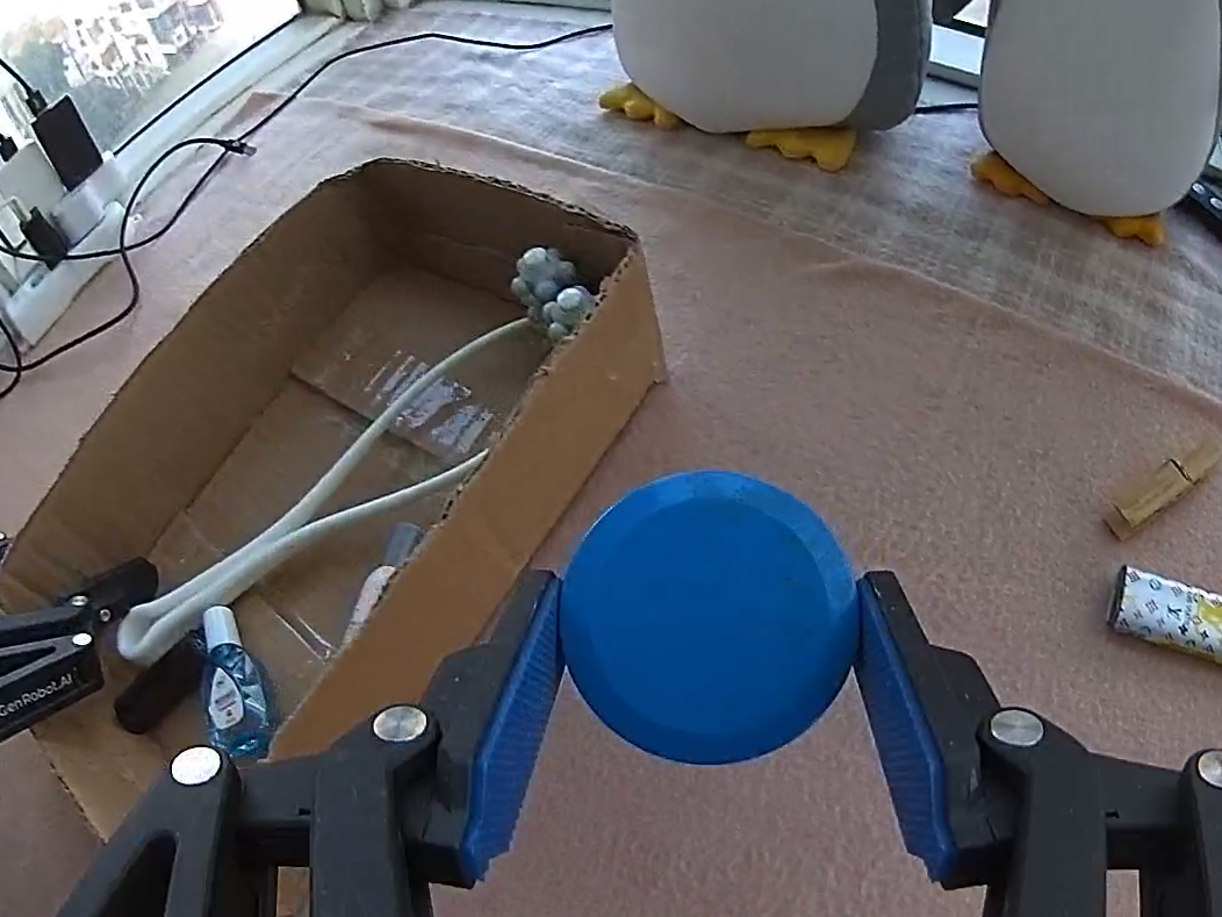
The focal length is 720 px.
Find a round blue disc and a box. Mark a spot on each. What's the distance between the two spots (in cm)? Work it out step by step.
Round blue disc: pixel (705, 600), depth ≈ 10.7 cm
Box: pixel (376, 274), depth ≈ 32.0 cm
Gap in the image plane ≈ 18.5 cm
Depth gap = 32.0 - 10.7 = 21.3 cm
Distance = √(gap in the image plane² + depth gap²) = √(18.5² + 21.3²) = 28.2 cm
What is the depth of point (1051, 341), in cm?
27.3
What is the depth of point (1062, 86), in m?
0.272
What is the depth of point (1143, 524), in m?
0.224
